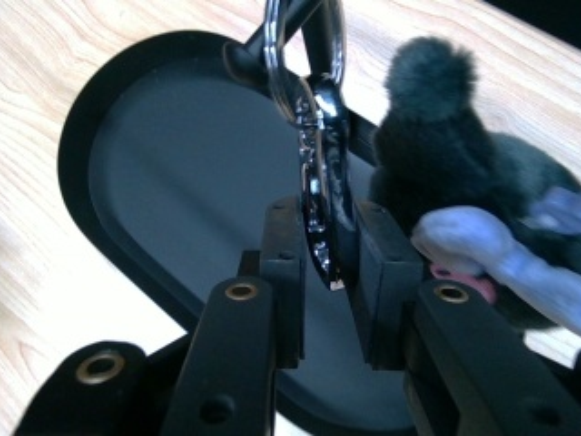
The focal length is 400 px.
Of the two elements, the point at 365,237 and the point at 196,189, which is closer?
the point at 365,237

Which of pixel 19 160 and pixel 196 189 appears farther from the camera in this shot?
pixel 19 160

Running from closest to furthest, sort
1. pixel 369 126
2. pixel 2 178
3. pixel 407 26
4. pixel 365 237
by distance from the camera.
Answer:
1. pixel 365 237
2. pixel 369 126
3. pixel 407 26
4. pixel 2 178

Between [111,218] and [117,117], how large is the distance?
0.073 m

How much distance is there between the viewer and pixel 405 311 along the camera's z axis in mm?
77

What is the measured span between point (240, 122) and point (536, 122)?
0.186m

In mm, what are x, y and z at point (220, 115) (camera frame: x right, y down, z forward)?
(-47, -70, 268)

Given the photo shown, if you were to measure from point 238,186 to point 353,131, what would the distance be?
0.080 metres

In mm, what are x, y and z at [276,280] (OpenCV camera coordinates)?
(-3, 13, 79)

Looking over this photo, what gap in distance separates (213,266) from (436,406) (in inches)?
7.77

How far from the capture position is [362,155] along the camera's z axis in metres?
0.245

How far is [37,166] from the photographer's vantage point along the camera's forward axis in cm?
28.9

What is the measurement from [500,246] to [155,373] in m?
0.092

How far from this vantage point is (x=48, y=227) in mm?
277

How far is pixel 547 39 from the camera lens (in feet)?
0.816

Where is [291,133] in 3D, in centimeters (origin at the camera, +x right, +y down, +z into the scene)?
(0.1, -5.5, 25.7)

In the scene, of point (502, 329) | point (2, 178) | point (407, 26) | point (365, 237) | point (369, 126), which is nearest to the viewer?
point (502, 329)

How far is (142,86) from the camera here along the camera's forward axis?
10.95 inches

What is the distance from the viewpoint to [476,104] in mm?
247

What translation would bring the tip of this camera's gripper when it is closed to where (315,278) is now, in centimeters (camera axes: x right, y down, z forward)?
(0.5, 3.0, 12.4)

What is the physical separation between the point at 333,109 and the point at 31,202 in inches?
10.73

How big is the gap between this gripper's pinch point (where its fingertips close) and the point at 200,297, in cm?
15.5

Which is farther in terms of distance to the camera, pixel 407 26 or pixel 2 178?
pixel 2 178

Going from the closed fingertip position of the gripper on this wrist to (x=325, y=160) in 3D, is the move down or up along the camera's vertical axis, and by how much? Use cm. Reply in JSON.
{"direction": "up", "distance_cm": 2.1}

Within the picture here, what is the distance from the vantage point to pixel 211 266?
9.79 inches

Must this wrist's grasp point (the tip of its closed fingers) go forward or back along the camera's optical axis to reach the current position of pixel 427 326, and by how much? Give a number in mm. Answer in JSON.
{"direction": "back", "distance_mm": 45}

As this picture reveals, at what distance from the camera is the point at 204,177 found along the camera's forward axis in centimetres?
26.1
